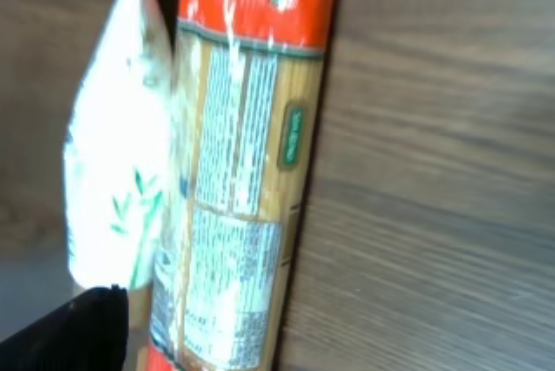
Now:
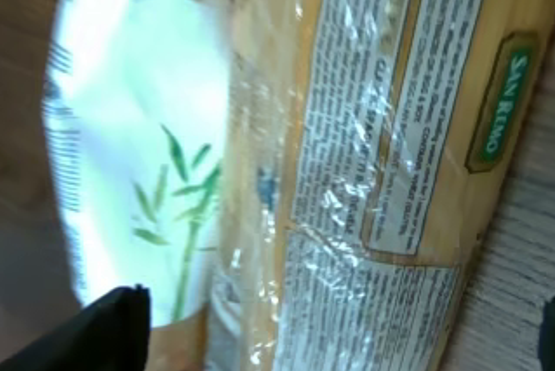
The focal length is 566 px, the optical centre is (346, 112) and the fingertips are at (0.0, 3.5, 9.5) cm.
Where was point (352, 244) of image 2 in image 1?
[224, 210]
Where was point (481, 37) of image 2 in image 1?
[276, 103]
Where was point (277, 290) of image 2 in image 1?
[189, 246]
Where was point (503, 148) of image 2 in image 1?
[298, 158]
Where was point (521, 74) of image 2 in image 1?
[300, 120]
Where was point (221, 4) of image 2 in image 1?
[166, 93]
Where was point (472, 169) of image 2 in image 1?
[281, 167]
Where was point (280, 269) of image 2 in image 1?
[190, 231]
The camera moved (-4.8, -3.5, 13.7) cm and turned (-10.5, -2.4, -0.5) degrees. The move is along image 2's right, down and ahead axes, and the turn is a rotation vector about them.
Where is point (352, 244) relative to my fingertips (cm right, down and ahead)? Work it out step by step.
In image 1: (224, 210)
Lens distortion: small
With the camera's turn undone = (224, 210) rotated by (10.5, 2.4, 0.5) degrees = (250, 104)
Disparity in y = 104 - 244 = -140 px
Pixels from centre = 104 - 112 = -8 px
Depth = (focal length · move down - pixels from centre · move ahead) / disparity = (566 · (-3.5) - (-8) · 13.7) / (-140) = (-1981 - (-109.6)) / (-140) = -1871.4 / (-140) = 13.4 cm
Right of the camera = (x - centre x) · depth / focal length = (352 - 346) · 13.4 / 566 = 0.1 cm
Down from the camera = (y - centre y) · depth / focal length = (244 - 112) · 13.4 / 566 = 3.1 cm
From the fingertips = (right, down, depth) - fingertips = (0.1, 3.1, 13.4) - (0.0, 3.5, 9.5) = (0.1, -0.4, 3.9) cm
Would the fingertips close on that exact spot? no
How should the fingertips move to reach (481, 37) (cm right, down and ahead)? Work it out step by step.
In image 1: (276, 103)
Lens distortion: small
With the camera's turn undone = (276, 103) rotated by (10.5, 2.4, 0.5) degrees = (299, -3)
Disparity in x = 299 - 481 = -182 px
Pixels from centre = 299 - 346 = -47 px
Depth = (focal length · move right - pixels from centre · move ahead) / disparity = (566 · (-4.8) - (-47) · 13.7) / (-182) = (-2716.8 - (-643.9)) / (-182) = -2072.9 / (-182) = 11.4 cm
Right of the camera = (x - centre x) · depth / focal length = (481 - 346) · 11.4 / 566 = 2.7 cm
Down from the camera = (y - centre y) · depth / focal length = (37 - 112) · 11.4 / 566 = -1.5 cm
From the fingertips = (right, down, depth) - fingertips = (2.7, -1.5, 11.4) - (0.0, 3.5, 9.5) = (2.7, -5.0, 1.9) cm
Would the fingertips close on that exact spot? no
